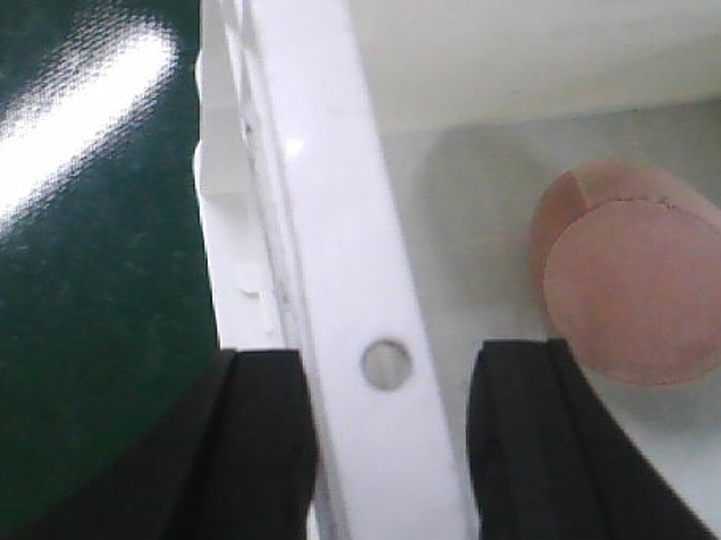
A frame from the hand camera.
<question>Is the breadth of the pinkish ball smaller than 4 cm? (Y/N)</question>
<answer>N.</answer>
